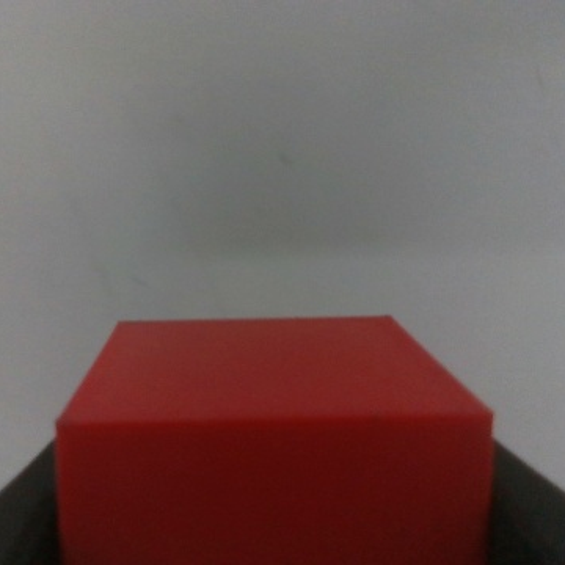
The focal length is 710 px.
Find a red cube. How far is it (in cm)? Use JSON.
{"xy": [273, 440], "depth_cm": 9.7}
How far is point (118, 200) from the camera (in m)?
0.193
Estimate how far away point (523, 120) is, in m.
0.202
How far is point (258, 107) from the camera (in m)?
0.195
